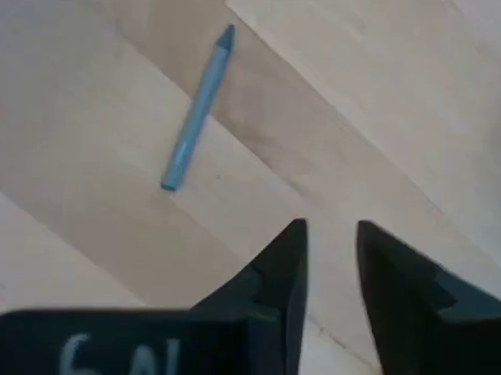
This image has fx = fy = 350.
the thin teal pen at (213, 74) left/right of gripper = left
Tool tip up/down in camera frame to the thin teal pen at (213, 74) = up
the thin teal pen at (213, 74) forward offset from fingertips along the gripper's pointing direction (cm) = 9
